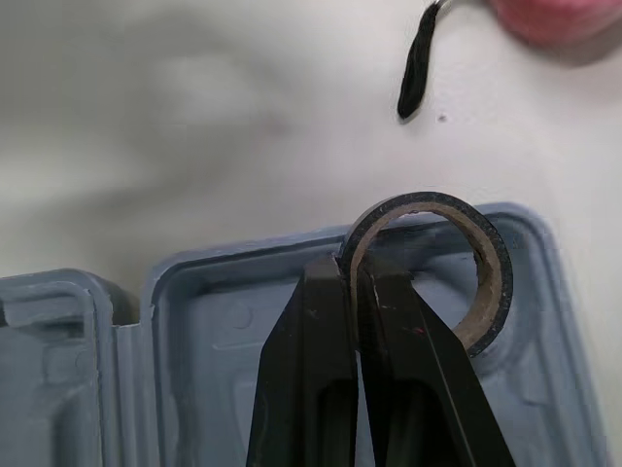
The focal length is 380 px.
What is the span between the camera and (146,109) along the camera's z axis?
0.138 metres

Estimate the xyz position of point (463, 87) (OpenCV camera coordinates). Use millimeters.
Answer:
(53, -51, 133)

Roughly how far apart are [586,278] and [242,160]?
11.8cm

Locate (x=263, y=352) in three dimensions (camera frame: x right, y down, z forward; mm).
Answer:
(-8, 20, 65)

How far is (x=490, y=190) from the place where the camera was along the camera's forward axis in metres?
0.125

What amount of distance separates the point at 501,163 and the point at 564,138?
23 mm

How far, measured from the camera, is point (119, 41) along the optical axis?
0.466 feet

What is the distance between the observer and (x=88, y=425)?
112 millimetres

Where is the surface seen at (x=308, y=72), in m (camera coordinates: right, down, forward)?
(-0.001, -0.058, 0.137)

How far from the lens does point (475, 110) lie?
13.1 centimetres

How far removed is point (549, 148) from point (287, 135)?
8.9cm

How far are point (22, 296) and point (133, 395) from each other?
0.045 m

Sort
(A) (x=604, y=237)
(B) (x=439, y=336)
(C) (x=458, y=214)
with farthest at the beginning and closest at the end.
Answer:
(A) (x=604, y=237)
(C) (x=458, y=214)
(B) (x=439, y=336)

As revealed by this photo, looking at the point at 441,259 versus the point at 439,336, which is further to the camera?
the point at 441,259

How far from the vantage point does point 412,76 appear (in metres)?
0.132

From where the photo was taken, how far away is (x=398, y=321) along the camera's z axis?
6.8 centimetres

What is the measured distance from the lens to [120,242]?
0.131 m

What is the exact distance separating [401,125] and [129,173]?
9.7cm

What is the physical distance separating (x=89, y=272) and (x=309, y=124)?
91 mm

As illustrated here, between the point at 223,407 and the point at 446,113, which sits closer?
the point at 223,407

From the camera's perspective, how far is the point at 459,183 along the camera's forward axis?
127 mm

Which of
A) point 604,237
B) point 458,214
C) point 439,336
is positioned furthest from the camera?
point 604,237

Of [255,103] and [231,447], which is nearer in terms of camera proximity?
[231,447]
